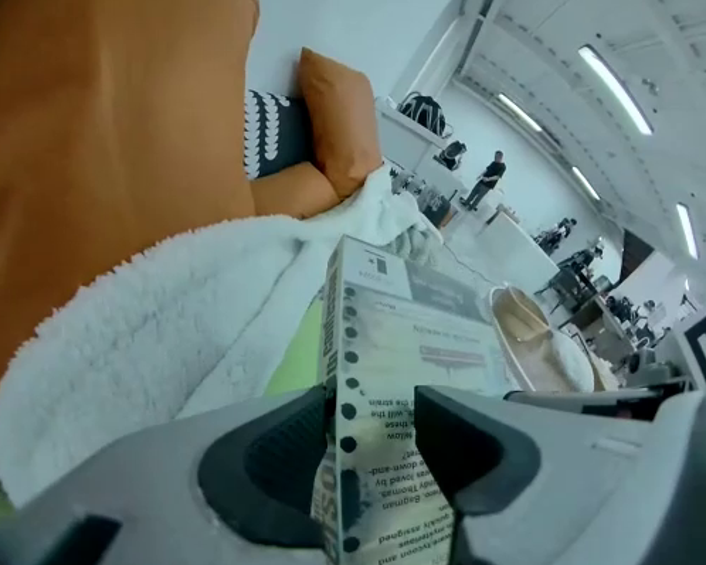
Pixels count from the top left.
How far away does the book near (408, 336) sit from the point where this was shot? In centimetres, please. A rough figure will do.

13 cm

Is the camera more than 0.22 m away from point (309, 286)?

yes

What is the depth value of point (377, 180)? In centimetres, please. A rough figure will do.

67 cm

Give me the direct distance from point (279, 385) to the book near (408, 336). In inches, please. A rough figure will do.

6 in

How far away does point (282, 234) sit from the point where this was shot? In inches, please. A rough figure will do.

10 in

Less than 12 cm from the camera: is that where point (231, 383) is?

no

